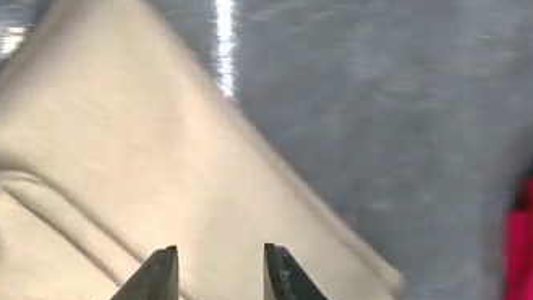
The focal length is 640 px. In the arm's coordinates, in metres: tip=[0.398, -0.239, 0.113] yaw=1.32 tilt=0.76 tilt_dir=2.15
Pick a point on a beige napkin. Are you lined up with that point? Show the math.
Beige napkin: at (104, 153)
Where the gripper would land if it went straight down: (70, 154)
Error right in the image ≈ 0.014 m
Error up in the image ≈ -0.003 m
Image right, in the arm's axes = (cos(yaw), sin(yaw)) = (cos(1.32), sin(1.32)) = (0.248, 0.969)
Image up, in the arm's axes = (-sin(yaw), cos(yaw)) = (-0.969, 0.248)
Move = error right × image right + error up × image up = 0.014 × (0.248, 0.969) + (-0.003) × (-0.969, 0.248) = (0.006, 0.013) m
Target = tip + move = (0.398, -0.239) + (0.006, 0.013) = (0.404, -0.226) m
Distance to move = √(0.006² + 0.013²) = 0.014 m
Lined up (within 0.02 m)? 0.014 < 0.02, so yes
